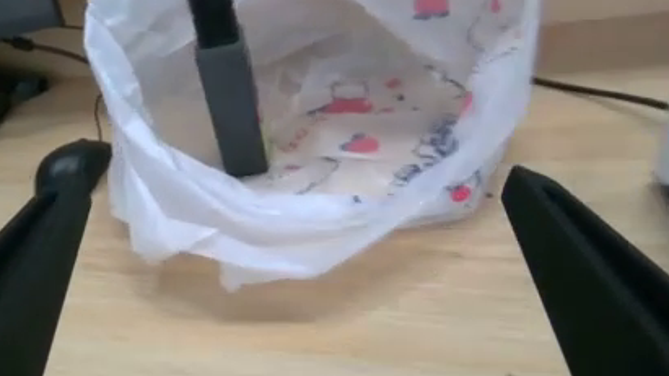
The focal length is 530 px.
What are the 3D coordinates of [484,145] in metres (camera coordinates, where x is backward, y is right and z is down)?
(-0.321, 0.085, -0.024)

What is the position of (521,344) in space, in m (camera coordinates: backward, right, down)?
(-0.250, 0.083, 0.071)

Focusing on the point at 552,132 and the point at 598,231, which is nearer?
the point at 598,231

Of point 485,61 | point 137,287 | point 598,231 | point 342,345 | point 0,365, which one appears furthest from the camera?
point 485,61

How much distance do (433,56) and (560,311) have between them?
1.208 ft

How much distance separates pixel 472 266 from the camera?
0.29 metres

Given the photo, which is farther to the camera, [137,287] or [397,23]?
[397,23]

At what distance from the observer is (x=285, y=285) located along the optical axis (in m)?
0.30

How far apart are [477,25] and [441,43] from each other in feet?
0.13

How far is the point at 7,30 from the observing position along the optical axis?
1.636 feet

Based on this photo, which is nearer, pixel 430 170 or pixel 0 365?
pixel 0 365

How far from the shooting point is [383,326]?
0.872 ft

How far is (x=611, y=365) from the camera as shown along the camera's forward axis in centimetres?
8.9

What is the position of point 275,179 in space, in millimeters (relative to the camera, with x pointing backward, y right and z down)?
(-388, -43, -5)

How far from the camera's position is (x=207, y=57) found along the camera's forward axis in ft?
1.16

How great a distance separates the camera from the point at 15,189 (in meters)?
0.44

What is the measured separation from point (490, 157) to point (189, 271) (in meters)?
0.19

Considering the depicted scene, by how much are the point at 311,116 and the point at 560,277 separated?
15.00 inches

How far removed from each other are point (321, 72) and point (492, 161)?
0.25 meters

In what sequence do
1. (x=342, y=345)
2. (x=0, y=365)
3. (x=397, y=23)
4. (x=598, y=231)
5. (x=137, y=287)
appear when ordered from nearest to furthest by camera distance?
(x=0, y=365), (x=598, y=231), (x=342, y=345), (x=137, y=287), (x=397, y=23)

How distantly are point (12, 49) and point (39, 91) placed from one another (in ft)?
0.28

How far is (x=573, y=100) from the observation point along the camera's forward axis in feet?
1.45

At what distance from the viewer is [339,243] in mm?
279
